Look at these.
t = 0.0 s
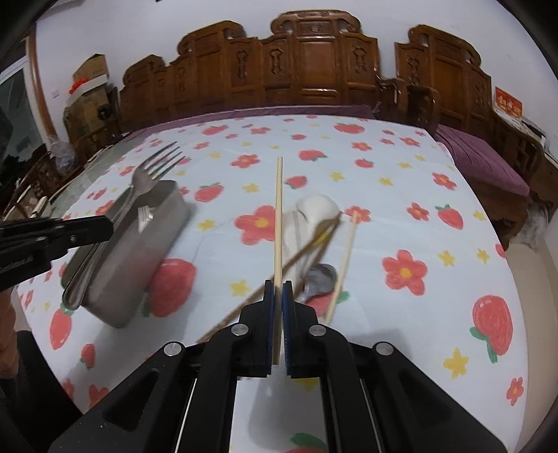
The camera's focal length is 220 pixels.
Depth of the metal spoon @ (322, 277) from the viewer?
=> The depth is 203 mm.
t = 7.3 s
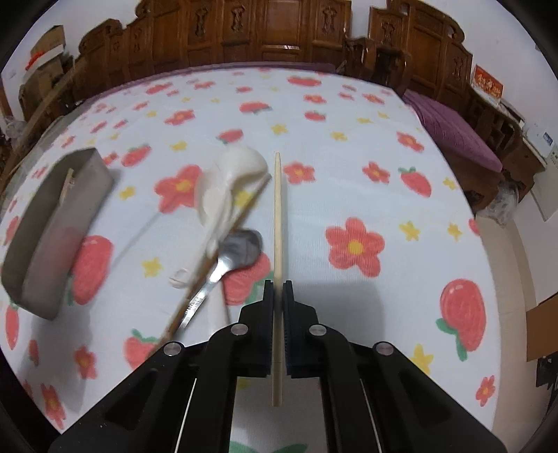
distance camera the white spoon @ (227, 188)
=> Roughly 185 mm.
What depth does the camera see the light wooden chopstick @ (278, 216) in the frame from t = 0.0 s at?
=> I'd say 163 mm.
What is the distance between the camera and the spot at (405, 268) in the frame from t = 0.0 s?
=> Estimated at 201 mm.
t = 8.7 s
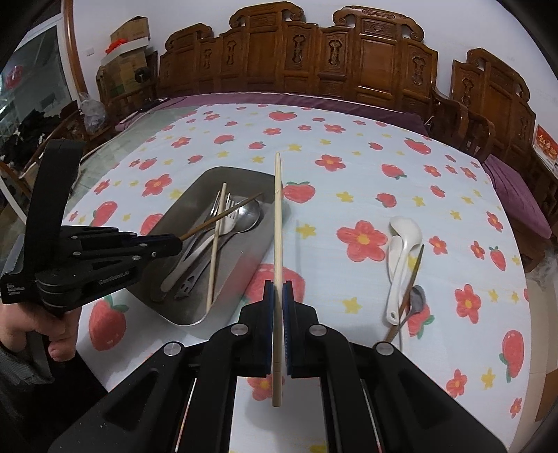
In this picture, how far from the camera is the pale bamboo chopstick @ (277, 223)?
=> Depth: 152 mm.
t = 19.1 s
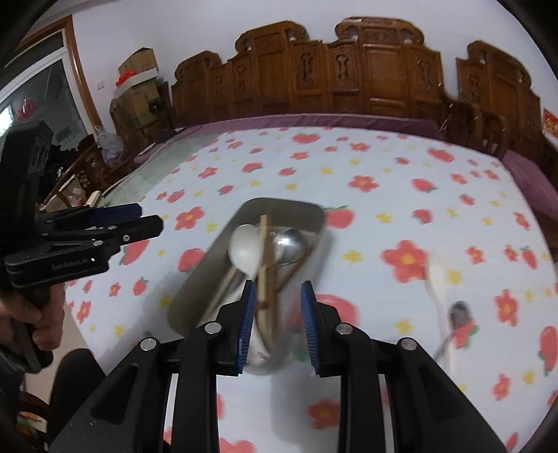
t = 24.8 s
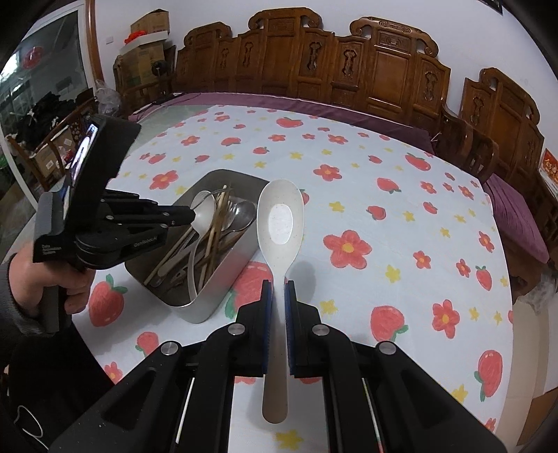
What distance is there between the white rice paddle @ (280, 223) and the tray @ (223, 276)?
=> 112 mm
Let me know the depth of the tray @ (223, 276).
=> 223 mm from the camera.
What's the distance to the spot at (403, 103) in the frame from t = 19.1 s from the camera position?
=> That's 868 mm.
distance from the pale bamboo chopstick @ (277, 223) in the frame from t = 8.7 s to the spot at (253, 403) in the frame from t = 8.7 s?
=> It's about 167 mm.
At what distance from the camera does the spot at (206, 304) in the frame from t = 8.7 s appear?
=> About 217 mm.
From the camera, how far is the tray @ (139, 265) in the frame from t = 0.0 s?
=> That's 206 mm.
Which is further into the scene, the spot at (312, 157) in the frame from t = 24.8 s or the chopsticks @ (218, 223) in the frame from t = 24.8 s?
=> I'd go with the spot at (312, 157) in the frame from t = 24.8 s.
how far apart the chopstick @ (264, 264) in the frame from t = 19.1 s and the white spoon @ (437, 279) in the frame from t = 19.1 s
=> I get 223 mm.
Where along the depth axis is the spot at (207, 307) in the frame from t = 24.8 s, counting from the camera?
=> Roughly 215 mm from the viewpoint.
